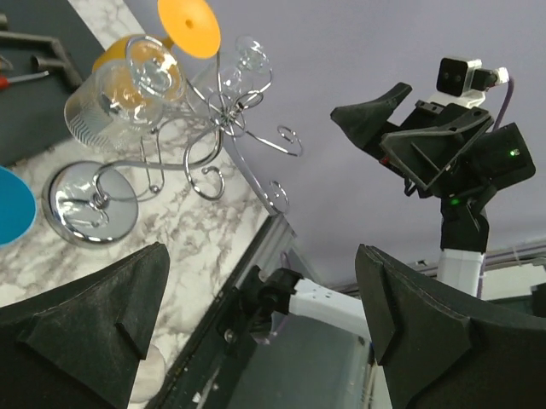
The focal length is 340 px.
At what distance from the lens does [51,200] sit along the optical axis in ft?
1.600

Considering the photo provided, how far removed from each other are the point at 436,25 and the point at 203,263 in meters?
0.642

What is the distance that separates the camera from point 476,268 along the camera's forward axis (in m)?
0.470

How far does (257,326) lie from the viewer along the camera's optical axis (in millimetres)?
746

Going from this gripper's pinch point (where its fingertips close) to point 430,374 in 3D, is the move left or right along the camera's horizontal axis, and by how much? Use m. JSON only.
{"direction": "right", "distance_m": 0.043}

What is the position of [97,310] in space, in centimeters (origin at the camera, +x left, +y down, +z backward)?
(4.8, 2.7, -8.9)

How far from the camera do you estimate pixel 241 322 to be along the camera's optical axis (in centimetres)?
72.1

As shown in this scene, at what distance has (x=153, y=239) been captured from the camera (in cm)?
62.3

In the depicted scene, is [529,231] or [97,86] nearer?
[97,86]

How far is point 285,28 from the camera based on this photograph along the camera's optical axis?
69.9cm

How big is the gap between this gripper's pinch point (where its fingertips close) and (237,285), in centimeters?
62.2

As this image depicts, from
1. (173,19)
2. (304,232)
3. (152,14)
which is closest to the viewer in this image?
(173,19)

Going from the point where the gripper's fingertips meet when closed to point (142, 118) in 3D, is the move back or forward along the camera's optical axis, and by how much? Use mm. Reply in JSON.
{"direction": "forward", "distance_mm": 158}

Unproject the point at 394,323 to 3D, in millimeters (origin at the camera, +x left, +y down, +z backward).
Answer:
(-36, 35, -100)

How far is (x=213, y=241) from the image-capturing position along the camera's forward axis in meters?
0.743

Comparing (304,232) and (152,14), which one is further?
(304,232)

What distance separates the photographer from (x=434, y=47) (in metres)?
0.626

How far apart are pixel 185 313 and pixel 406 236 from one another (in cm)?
58.1

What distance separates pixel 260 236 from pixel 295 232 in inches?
5.73

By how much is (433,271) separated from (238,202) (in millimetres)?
540

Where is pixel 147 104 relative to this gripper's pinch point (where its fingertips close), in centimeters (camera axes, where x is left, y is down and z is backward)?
(10.8, -11.2, -14.7)

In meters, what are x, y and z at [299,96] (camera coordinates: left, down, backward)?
(-0.053, -0.257, -0.766)

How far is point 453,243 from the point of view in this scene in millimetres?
469

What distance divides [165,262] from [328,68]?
67.2cm

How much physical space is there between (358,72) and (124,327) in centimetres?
70.8

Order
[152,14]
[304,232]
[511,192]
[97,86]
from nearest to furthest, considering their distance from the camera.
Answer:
[97,86]
[511,192]
[152,14]
[304,232]

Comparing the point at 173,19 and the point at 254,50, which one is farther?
the point at 254,50
